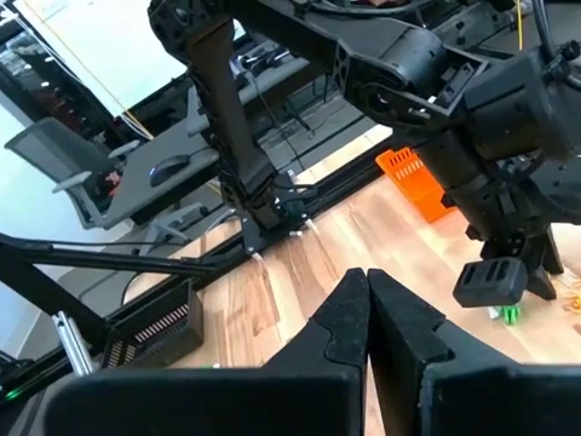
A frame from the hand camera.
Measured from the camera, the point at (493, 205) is 30.8 centimetres away.
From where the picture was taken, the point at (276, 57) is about 106.0 centimetres away.
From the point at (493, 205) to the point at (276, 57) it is 88.5 centimetres.
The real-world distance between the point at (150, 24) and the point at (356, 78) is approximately 23.7 centimetres.
